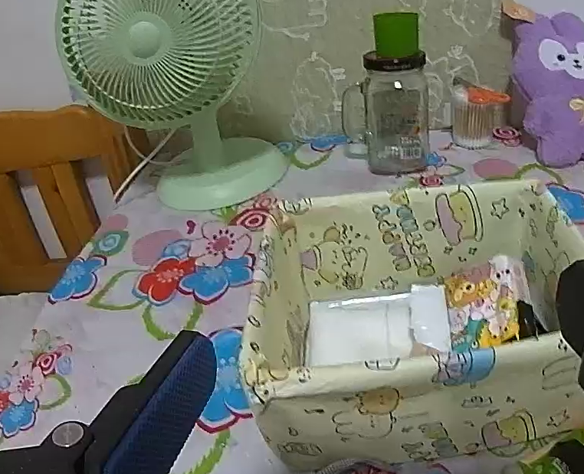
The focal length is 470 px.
### Say how far point (313, 133) is from point (483, 424). [centimeters] Roughly is fine.
53

### distance from camera to point (488, 352) (centimeters)? Roughly is fine.
19

### Distance of point (523, 335) from the lens (centimeters)? Roughly is fine.
23

